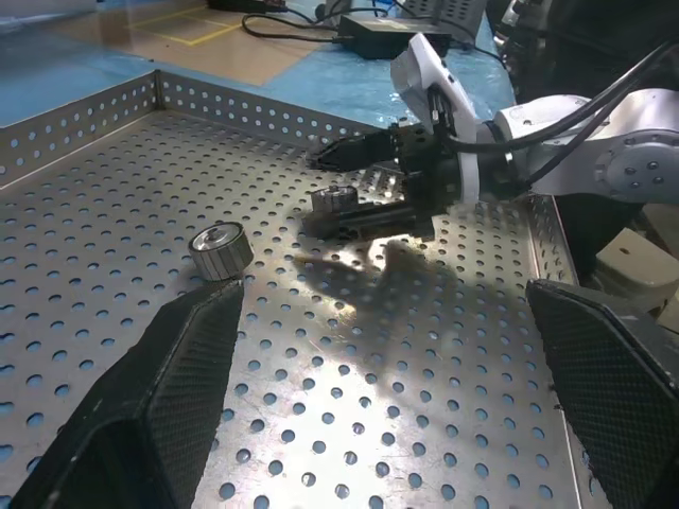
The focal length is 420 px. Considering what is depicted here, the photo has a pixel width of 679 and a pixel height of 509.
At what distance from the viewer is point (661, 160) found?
0.230 m

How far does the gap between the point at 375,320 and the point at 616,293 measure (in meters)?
1.066

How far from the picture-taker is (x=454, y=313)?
0.275 meters

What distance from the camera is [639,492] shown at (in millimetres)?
64

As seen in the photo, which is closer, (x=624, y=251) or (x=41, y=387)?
(x=41, y=387)

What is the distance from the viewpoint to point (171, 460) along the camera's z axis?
0.065m

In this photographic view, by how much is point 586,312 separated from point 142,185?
0.342 meters

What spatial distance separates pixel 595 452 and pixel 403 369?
0.528ft

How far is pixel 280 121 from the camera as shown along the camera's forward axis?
17.22 inches

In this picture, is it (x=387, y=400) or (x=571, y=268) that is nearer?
(x=387, y=400)

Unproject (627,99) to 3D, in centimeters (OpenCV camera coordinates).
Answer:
(16.9, -9.4, 24.2)

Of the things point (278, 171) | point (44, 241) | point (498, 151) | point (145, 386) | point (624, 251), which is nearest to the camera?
point (145, 386)

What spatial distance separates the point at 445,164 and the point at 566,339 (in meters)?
0.189

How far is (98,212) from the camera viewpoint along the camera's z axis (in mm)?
304

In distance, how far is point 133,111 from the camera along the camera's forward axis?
0.424 metres

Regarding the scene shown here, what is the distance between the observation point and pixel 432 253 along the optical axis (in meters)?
0.323

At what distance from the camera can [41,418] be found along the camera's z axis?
18.5 centimetres

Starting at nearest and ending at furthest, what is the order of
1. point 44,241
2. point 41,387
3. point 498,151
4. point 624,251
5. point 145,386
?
point 145,386 < point 41,387 < point 498,151 < point 44,241 < point 624,251

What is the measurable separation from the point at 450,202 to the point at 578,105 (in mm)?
97

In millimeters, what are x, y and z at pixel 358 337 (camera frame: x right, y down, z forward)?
(11, 47, 246)

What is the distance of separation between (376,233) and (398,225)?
0.058 ft

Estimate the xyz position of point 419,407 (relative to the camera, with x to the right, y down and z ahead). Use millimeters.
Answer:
(41, 78, 216)

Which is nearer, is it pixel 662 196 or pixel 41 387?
pixel 41 387
